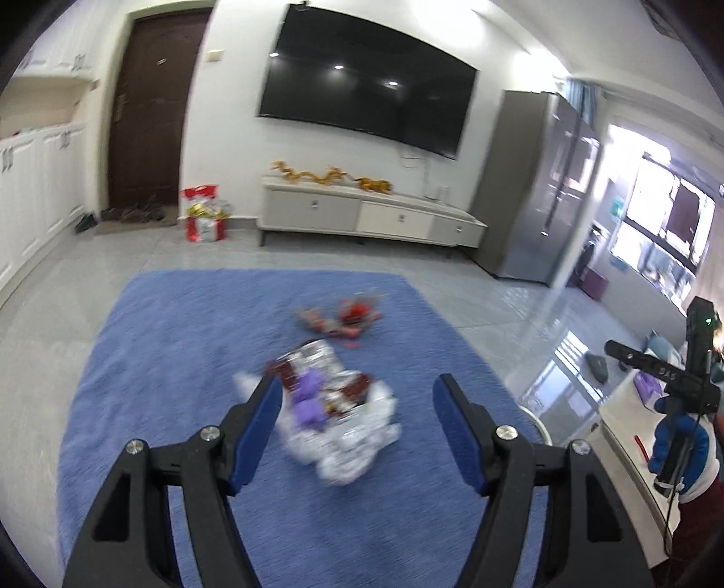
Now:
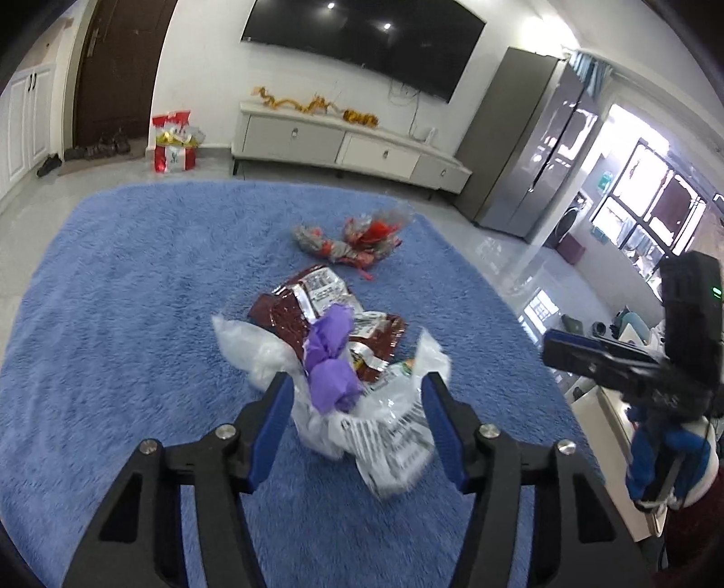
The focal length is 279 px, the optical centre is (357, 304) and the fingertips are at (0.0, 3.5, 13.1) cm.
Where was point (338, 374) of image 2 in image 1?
[312, 409]
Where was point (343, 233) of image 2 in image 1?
[334, 312]
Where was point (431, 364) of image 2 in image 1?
[379, 406]
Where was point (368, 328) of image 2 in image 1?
[342, 383]
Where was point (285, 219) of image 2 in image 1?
[294, 301]
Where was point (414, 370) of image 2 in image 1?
[367, 410]
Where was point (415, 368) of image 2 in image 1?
[368, 409]
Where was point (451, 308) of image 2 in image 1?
[423, 365]
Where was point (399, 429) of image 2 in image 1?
[354, 449]
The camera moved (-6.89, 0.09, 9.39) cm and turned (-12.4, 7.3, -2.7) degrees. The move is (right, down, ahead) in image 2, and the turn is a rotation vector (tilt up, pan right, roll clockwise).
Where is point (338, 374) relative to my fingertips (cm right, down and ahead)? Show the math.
In image 1: (312, 409)
Lens distortion: too large to triangulate
Depth ≈ 15.6 cm
Right of the camera = (x − centre x) × depth ÷ focal length = (338 − 357) × 15.6 ÷ 279 = -1.1 cm
Down from the camera = (y − centre y) × depth ÷ focal length = (374 − 304) × 15.6 ÷ 279 = 3.9 cm
Offset = (right, down, depth) − fingertips = (-1.1, 3.9, 15.6) − (0.0, 3.5, 13.1) = (-1.1, 0.4, 2.5) cm
Would the fingertips close on that exact spot? no
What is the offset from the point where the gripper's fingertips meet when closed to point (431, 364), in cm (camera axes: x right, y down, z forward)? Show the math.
In image 1: (379, 406)
Lens distortion: small
Corrected for the turn = (379, 406) rotated by (12.4, -7.3, 2.7) degrees = (340, 342)
Shift in x = 340 − 431 = -91 px
Pixels from centre = 340 − 357 = -17 px
Depth = (focal length × move right − pixels from centre × move ahead) ÷ shift = (279 × (-6.89) − (-17) × 9.39) ÷ (-91) = (-1922.31 − (-159.63)) ÷ (-91) = -1762.68 ÷ (-91) = 19.4 cm
Right of the camera ≈ 5.3 cm
Down from the camera ≈ 4.3 cm
Offset = (right, down, depth) − fingertips = (5.3, 4.3, 19.4) − (0.0, 3.5, 13.1) = (5.3, 0.8, 6.3) cm
Would the fingertips close on that exact spot? no
